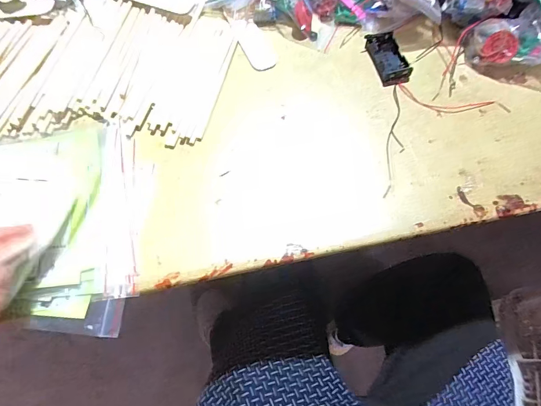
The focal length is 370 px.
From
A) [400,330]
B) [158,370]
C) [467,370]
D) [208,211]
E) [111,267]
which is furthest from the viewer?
[158,370]

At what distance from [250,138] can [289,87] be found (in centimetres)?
7.6

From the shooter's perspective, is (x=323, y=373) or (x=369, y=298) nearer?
(x=323, y=373)

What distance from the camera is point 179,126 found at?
37.3cm

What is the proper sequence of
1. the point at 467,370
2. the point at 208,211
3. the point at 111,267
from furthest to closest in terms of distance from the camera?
the point at 467,370, the point at 208,211, the point at 111,267

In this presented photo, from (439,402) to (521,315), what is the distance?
38.8 cm

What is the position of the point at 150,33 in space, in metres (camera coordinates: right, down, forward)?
(-0.133, -0.187, 0.410)

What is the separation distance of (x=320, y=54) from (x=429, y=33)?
0.443 ft

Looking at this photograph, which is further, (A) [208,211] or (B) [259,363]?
(B) [259,363]

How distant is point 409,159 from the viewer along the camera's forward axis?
36.1 centimetres

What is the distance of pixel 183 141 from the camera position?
1.210 feet

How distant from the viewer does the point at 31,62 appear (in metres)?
0.388

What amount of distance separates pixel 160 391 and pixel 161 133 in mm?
820

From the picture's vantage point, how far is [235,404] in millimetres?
423

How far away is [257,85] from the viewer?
39.8cm

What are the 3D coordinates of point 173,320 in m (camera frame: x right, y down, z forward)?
(-0.259, 0.313, 0.986)

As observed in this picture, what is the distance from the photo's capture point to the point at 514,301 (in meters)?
0.713

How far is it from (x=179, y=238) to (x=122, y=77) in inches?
7.39

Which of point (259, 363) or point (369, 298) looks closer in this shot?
point (259, 363)

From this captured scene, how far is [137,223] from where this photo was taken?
1.075ft

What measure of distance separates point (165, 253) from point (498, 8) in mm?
430

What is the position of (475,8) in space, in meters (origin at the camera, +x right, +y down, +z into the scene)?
(0.227, -0.215, 0.402)

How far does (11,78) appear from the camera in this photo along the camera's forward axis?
38.2 centimetres
